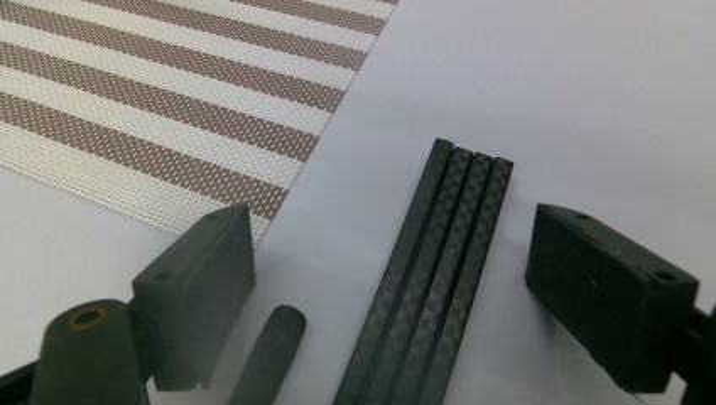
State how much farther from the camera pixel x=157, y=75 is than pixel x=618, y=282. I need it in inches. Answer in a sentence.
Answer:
The additional distance from the camera to pixel x=157, y=75, beyond pixel x=618, y=282, is 3.2 in.
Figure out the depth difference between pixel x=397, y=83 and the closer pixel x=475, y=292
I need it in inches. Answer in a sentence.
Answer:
From the camera, pixel x=397, y=83 is more distant than pixel x=475, y=292 by 1.7 in.
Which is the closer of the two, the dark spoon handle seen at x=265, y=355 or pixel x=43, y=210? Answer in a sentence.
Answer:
In the depth comparison of the dark spoon handle seen at x=265, y=355 and pixel x=43, y=210, the closer one is the dark spoon handle seen at x=265, y=355.
